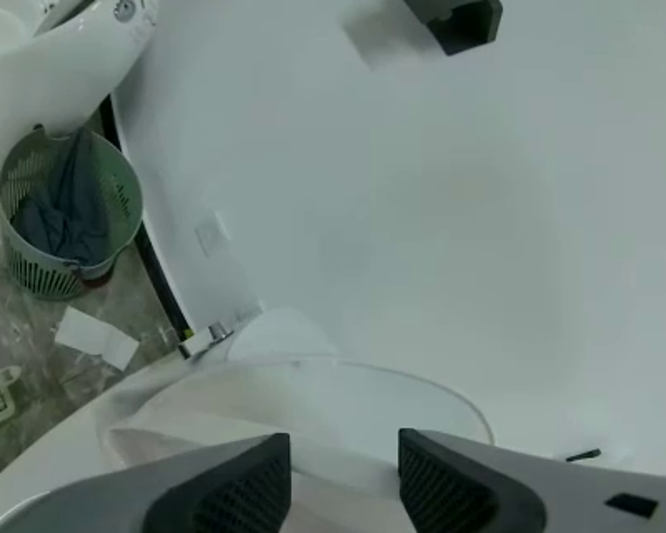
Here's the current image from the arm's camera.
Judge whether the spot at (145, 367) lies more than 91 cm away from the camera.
no
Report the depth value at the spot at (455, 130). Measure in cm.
Its depth is about 42.0 cm.
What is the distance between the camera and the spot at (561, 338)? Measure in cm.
Looks like 38.4 cm.
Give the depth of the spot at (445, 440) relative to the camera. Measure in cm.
Estimated at 6.7 cm.
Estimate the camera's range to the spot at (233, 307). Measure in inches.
It's 26.2 in away.
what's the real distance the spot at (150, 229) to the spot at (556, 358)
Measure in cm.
Somewhere around 117.0 cm.
